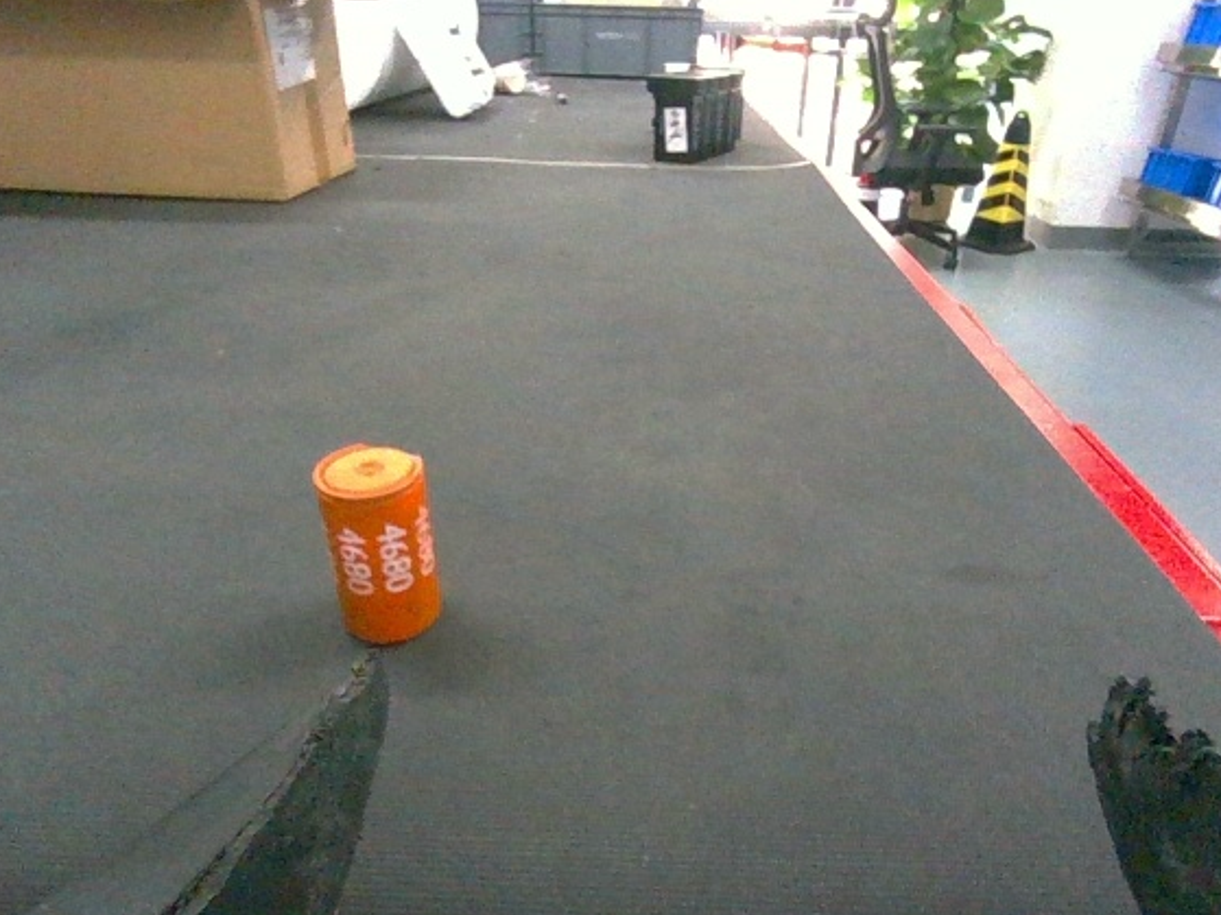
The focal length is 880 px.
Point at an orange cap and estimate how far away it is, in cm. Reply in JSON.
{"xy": [378, 547], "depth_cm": 36.4}
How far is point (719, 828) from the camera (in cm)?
31.5
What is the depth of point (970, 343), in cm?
75.9
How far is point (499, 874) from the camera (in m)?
0.301
